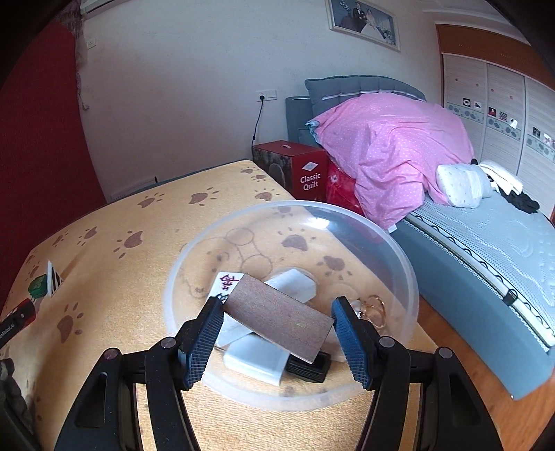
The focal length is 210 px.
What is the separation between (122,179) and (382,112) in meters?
1.81

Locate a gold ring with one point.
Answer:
(375, 309)

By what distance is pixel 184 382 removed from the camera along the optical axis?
0.192ft

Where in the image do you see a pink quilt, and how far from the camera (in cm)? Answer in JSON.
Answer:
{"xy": [392, 149], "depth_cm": 84.4}

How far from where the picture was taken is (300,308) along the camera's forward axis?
0.361 feet

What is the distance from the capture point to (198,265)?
0.23 m

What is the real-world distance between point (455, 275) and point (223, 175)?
98.3 cm

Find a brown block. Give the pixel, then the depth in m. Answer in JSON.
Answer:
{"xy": [278, 317], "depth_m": 0.109}

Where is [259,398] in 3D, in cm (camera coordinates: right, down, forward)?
(-1.1, 8.8, 10.0)

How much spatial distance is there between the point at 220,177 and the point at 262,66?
1.41 m

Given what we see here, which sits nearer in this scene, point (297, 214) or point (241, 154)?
point (297, 214)

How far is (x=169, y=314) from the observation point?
0.15 metres

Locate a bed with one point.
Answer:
[486, 243]

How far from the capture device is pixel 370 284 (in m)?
0.20

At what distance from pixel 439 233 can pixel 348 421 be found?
958 mm

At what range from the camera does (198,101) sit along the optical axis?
46.18 inches

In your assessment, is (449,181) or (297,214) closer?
(297,214)

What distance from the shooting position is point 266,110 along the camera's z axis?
4.635 feet

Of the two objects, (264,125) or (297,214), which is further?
(264,125)

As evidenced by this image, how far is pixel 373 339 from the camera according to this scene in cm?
7.6

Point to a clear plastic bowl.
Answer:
[399,250]

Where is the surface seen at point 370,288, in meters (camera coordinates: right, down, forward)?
(0.091, 0.043, 0.196)
